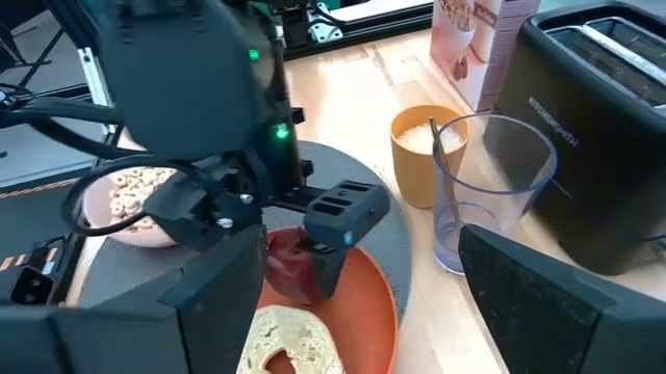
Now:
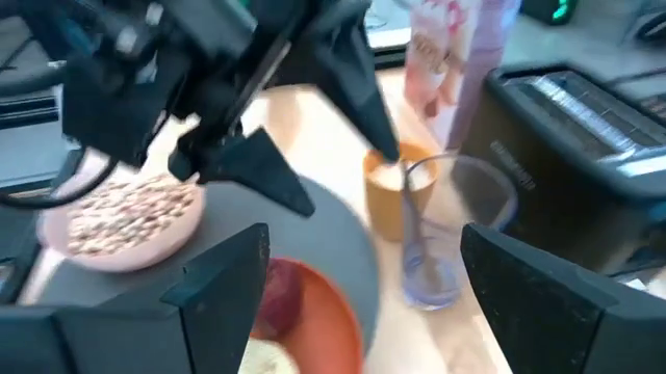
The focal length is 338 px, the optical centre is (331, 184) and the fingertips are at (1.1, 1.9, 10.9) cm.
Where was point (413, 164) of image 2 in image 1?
[442, 126]
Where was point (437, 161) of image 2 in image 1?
[469, 122]
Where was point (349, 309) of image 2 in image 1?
[381, 275]
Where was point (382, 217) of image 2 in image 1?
[411, 183]
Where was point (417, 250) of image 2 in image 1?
[450, 217]
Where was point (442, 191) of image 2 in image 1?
[474, 154]
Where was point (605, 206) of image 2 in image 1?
[662, 158]
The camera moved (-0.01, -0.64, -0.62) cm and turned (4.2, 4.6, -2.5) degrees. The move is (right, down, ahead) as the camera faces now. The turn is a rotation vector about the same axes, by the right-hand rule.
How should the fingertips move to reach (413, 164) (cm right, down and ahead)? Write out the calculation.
Same point in image 1: (442, 126)
Lens distortion: small
With the camera's turn undone = (442, 126) rotated by (-4.2, -4.6, 2.5) degrees = (414, 156)
Parallax in y = 156 − 164 = -8 px, too small to triangulate
Depth ≈ 28.7 cm
Right of the camera = (x − centre x) × depth ÷ focal length = (413 − 331) × 28.7 ÷ 338 = 7.0 cm
Down from the camera = (y − centre y) × depth ÷ focal length = (164 − 184) × 28.7 ÷ 338 = -1.7 cm
Offset = (right, down, depth) − fingertips = (7.0, -1.7, 28.7) − (1.1, 1.9, 10.9) = (5.9, -3.6, 17.8) cm
Between the fingers? no
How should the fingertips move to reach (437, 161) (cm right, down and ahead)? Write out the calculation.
Same point in image 1: (469, 122)
Lens distortion: small
With the camera's turn undone = (469, 122) rotated by (-4.2, -4.6, 2.5) degrees = (439, 154)
Parallax in y = 154 − 161 = -7 px, too small to triangulate
Depth ≈ 29.2 cm
Right of the camera = (x − centre x) × depth ÷ focal length = (437 − 331) × 29.2 ÷ 338 = 9.2 cm
Down from the camera = (y − centre y) × depth ÷ focal length = (161 − 184) × 29.2 ÷ 338 = -2.0 cm
Offset = (right, down, depth) − fingertips = (9.2, -2.0, 29.2) − (1.1, 1.9, 10.9) = (8.1, -3.9, 18.3) cm
Between the fingers? no
